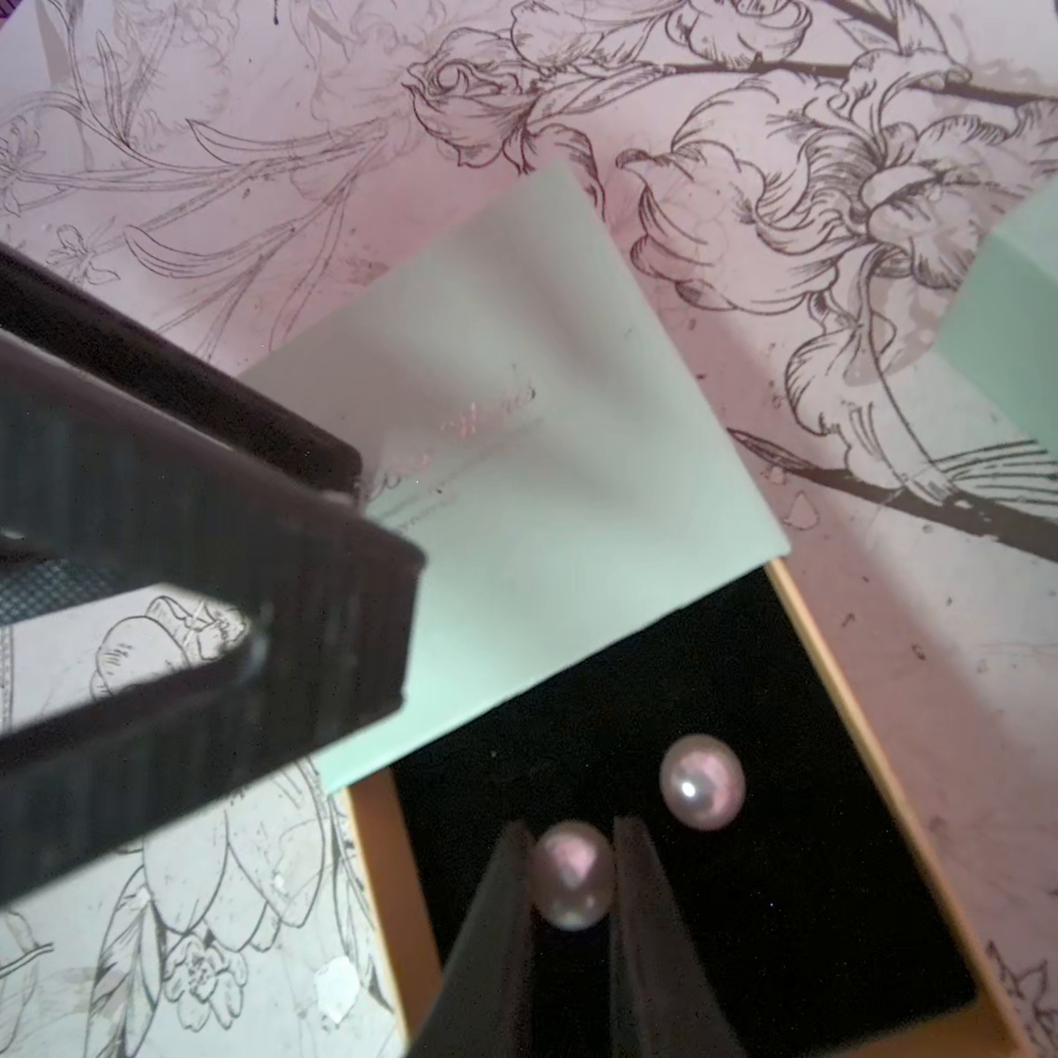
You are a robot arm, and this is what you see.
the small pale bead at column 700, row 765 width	1.4 cm
